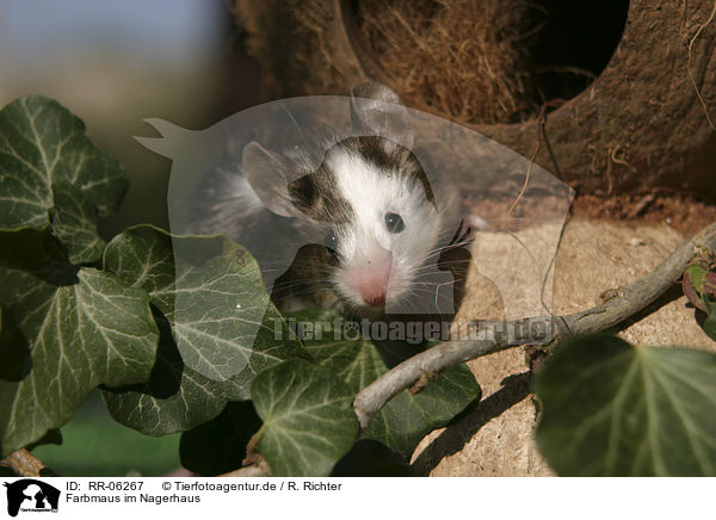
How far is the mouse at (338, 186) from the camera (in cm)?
29.1
